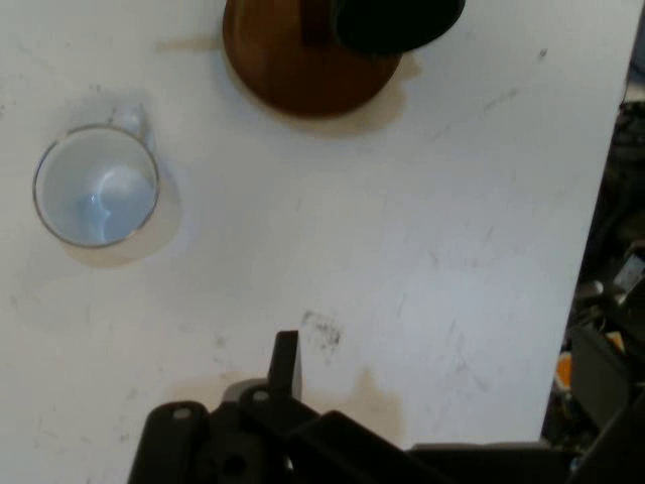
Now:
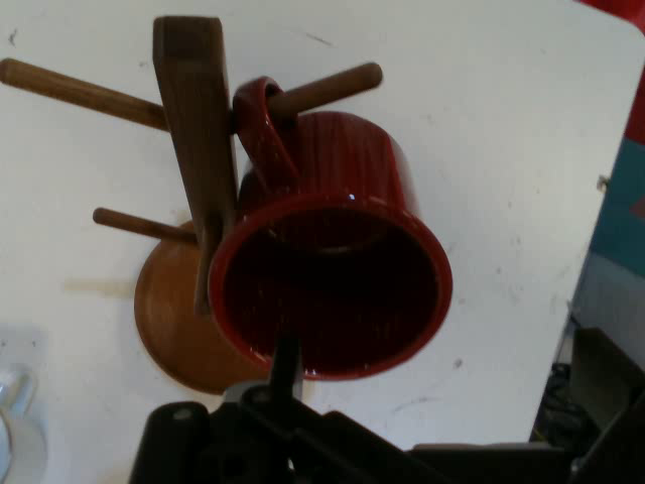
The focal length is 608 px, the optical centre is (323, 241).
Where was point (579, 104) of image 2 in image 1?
out of view
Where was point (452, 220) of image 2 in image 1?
out of view
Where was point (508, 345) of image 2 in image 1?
[589, 28]
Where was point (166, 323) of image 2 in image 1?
[258, 61]
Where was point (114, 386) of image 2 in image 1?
[224, 128]
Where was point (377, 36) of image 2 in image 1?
out of view
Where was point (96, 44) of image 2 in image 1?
out of view
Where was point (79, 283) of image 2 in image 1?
[167, 44]
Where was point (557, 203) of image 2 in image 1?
out of view
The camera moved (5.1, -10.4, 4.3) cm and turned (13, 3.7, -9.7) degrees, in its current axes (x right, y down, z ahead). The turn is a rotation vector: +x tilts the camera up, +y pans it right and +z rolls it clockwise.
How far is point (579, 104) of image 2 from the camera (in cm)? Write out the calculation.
In image 1: out of view, so can't triangulate
Depth by eye ≈ 58.5 cm
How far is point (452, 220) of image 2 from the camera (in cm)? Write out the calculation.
In image 1: out of view, so can't triangulate
Depth by eye ≈ 53.1 cm
